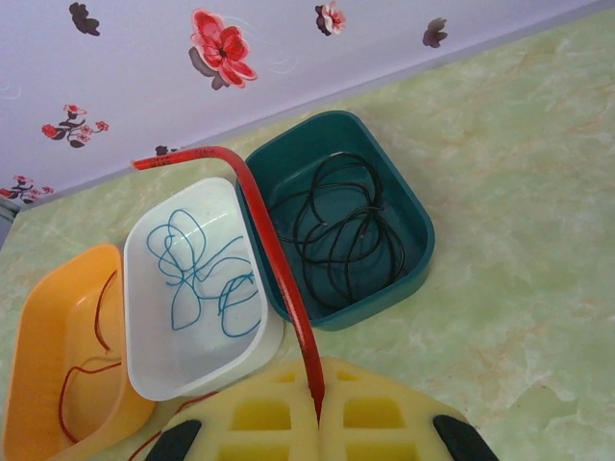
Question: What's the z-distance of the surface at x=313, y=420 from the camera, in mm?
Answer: Approximately 64 mm.

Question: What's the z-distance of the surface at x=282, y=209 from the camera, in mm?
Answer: Approximately 480 mm.

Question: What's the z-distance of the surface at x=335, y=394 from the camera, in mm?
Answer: Approximately 72 mm.

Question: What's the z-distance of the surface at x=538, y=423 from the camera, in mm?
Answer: Approximately 284 mm.

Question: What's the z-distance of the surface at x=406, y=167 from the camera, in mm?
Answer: Approximately 445 mm.

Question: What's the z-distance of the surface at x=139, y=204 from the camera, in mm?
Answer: Approximately 608 mm.

